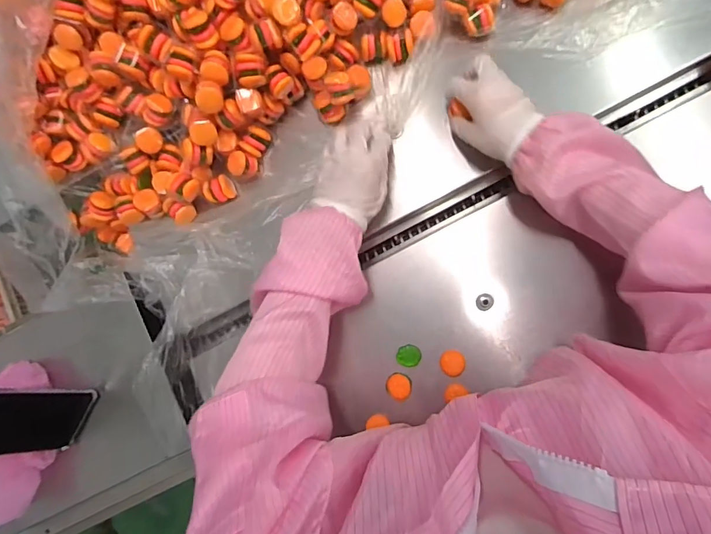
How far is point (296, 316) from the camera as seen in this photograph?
0.419 metres

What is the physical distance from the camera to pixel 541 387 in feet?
1.036

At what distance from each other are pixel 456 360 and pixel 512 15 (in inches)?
16.36

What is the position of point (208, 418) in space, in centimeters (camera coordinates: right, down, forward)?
(-12.2, 12.7, 37.3)

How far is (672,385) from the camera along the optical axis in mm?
273

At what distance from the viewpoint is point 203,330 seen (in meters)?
0.536

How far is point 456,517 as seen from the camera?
23.1 centimetres

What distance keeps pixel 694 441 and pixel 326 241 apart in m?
0.324

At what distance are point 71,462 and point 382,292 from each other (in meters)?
0.433

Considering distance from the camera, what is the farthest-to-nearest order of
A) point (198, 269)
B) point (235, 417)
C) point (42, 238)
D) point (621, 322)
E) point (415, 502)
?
point (42, 238) → point (198, 269) → point (621, 322) → point (235, 417) → point (415, 502)

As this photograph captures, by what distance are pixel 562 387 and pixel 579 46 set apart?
394 mm

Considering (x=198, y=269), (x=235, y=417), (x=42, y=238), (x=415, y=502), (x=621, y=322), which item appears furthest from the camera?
(x=42, y=238)

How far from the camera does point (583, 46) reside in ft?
1.559

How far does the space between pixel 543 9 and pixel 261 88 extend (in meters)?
0.345

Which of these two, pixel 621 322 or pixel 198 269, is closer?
pixel 621 322

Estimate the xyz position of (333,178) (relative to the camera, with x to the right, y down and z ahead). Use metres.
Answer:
(-0.022, -0.095, 0.465)

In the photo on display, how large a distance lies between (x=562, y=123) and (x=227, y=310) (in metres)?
0.433

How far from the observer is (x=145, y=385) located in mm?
499

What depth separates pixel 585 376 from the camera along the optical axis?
0.303 metres

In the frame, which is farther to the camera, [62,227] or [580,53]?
[62,227]

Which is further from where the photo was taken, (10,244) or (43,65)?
(10,244)

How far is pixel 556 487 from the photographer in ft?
0.702

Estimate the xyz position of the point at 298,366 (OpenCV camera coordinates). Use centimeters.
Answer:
(-5.4, 9.8, 42.7)
